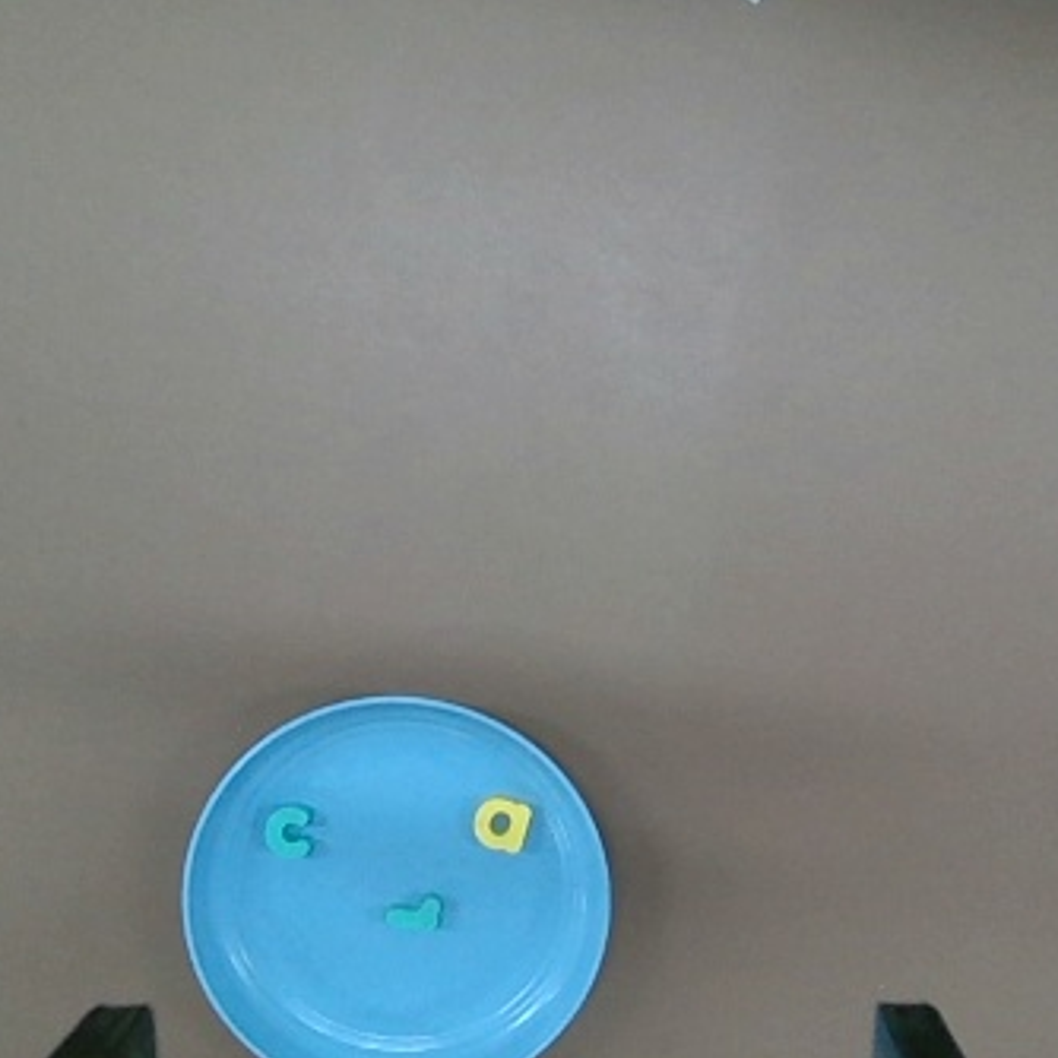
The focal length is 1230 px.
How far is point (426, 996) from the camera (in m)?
0.59
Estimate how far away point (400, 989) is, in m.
0.59
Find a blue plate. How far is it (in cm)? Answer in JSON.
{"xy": [400, 901], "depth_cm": 58.9}
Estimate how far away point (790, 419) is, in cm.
58.0
